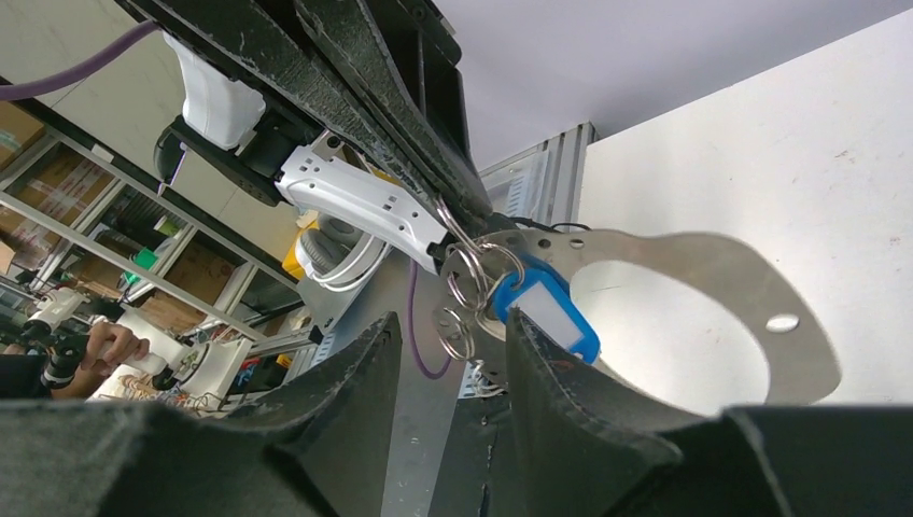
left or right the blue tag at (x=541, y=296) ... right
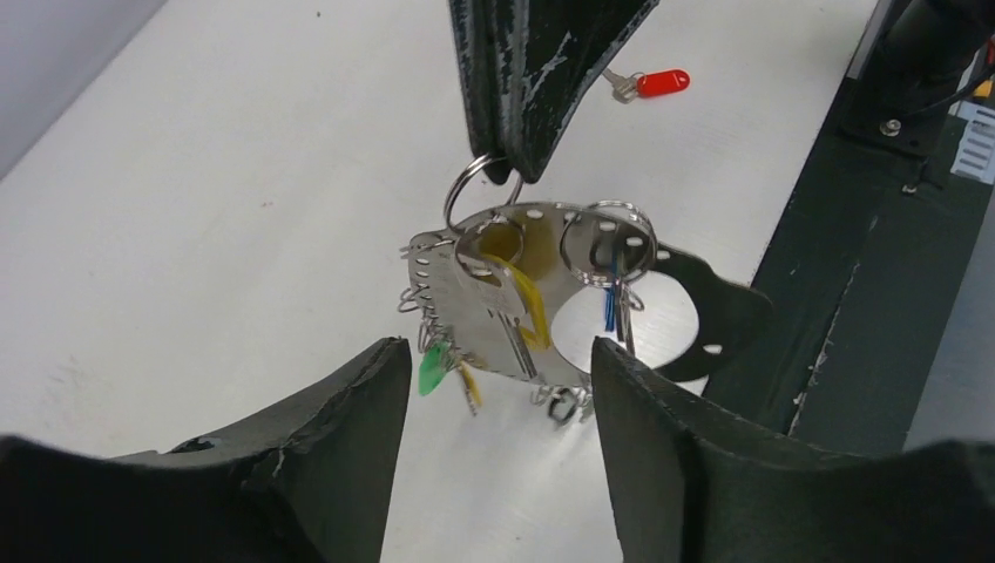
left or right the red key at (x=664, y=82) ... right
